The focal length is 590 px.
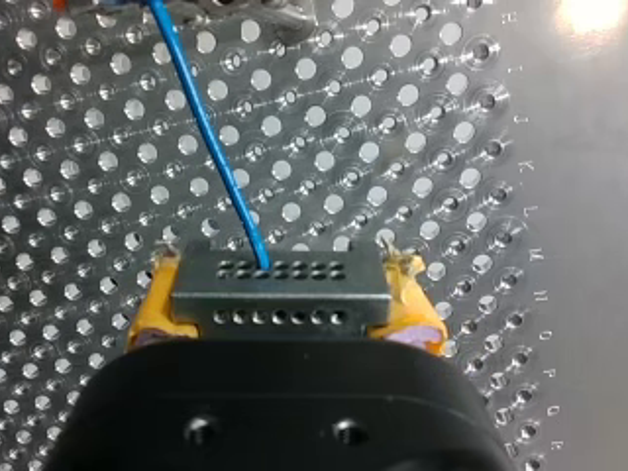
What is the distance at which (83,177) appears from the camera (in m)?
0.281

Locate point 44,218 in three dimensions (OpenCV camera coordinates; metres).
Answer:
(-0.135, -0.008, 0.290)

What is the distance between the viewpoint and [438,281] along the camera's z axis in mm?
296

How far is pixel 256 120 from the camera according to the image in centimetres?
26.9

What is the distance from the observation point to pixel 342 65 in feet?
0.857

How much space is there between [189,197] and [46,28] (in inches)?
3.84

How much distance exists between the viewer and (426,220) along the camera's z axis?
0.933ft

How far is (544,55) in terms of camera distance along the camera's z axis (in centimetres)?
27.0

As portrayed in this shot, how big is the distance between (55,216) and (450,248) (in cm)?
19.6

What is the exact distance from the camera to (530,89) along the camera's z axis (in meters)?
0.274

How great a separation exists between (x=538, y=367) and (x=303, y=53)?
0.198m

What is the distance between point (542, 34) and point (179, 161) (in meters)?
0.171

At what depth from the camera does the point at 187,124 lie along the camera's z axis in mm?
271

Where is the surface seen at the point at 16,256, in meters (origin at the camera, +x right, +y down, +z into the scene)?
(-0.152, 0.011, 0.296)
